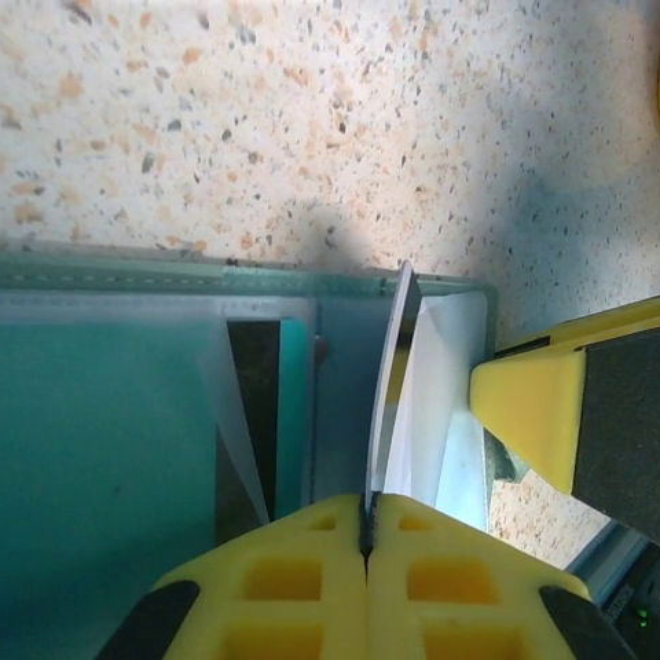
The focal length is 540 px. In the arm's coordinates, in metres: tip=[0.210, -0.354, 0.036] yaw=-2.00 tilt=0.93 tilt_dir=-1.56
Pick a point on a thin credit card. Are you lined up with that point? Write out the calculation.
Thin credit card: at (389, 371)
Going straight down, the gripper lands at: (285, 492)
Error right in the image ≈ 0.008 m
Error up in the image ≈ 0.027 m
Image right, in the arm's axes = (cos(yaw), sin(yaw)) = (cos(-2.00), sin(-2.00)) = (-0.416, -0.909)
Image up, in the arm's axes = (-sin(yaw), cos(yaw)) = (0.909, -0.416)
Move = error right * image right + error up * image up = 0.008 * (-0.416, -0.909) + 0.027 * (0.909, -0.416) = (0.021, -0.019) m
Goal = tip + move = (0.210, -0.354) + (0.021, -0.019) = (0.231, -0.373) m
Distance to move = sqrt(0.021^2 + (-0.019)^2) = 0.028 m
Lined up (within 0.02 m)? 0.028 >= 0.02, so no
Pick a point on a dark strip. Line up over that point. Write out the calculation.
Dark strip: at (250, 413)
Going straight down, the gripper lands at: (285, 492)
Error right in the image ≈ -0.007 m
Error up in the image ≈ 0.019 m
Image right, in the arm's axes = (cos(yaw), sin(yaw)) = (cos(-2.00), sin(-2.00)) = (-0.416, -0.909)
Image up, in the arm's axes = (-sin(yaw), cos(yaw)) = (0.909, -0.416)
Move = error right * image right + error up * image up = -0.007 * (-0.416, -0.909) + 0.019 * (0.909, -0.416) = (0.020, -0.002) m
Goal = tip + move = (0.210, -0.354) + (0.020, -0.002) = (0.230, -0.356) m
Distance to move = sqrt(0.020^2 + (-0.002)^2) = 0.02010 m
Lined up already (within 0.02 m)? 0.02010 >= 0.02, so no
